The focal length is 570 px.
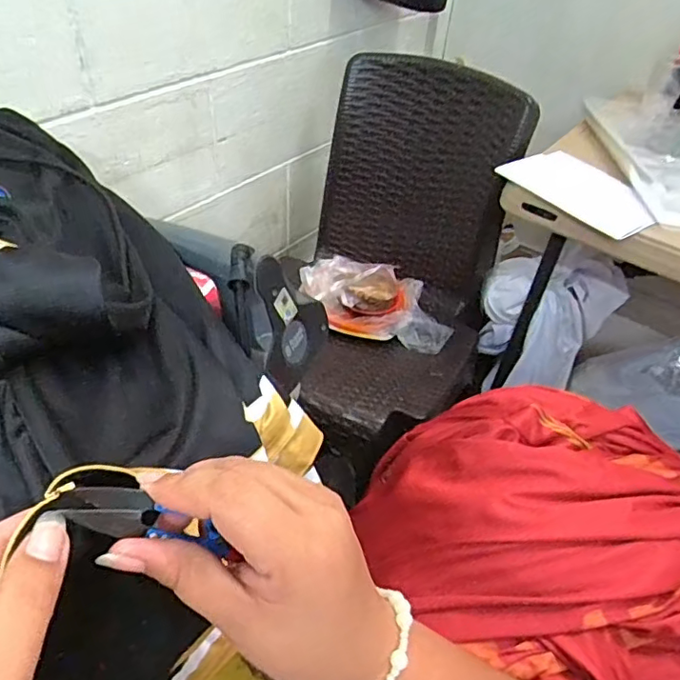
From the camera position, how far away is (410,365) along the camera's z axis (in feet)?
3.203

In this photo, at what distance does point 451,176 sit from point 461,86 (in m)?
0.147

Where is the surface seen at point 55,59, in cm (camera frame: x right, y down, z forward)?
(-34.5, -34.0, 68.9)

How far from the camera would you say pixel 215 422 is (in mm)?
364

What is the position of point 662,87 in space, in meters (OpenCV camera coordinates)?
(0.598, -0.469, 1.075)

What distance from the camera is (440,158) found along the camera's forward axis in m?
1.026

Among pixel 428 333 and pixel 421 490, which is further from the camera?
pixel 428 333

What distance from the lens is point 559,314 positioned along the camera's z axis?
3.316 ft

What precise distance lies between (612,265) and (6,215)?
3.330 ft

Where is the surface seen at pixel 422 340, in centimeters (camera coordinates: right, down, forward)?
(14.6, 0.1, 101.5)

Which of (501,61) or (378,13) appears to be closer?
(378,13)

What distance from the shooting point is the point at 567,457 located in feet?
1.743

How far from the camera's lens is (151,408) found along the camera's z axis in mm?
338

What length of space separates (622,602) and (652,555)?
0.055 meters

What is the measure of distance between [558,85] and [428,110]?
346 millimetres

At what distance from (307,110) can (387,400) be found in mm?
588

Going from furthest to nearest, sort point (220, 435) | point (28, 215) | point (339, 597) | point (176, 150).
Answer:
point (176, 150) > point (28, 215) > point (220, 435) > point (339, 597)

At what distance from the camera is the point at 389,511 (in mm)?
575

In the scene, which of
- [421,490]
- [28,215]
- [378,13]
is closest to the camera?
[28,215]

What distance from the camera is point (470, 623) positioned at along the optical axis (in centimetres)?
48.1

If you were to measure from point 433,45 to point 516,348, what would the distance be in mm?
752

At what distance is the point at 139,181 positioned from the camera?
85.6 centimetres

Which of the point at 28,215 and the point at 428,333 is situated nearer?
the point at 28,215
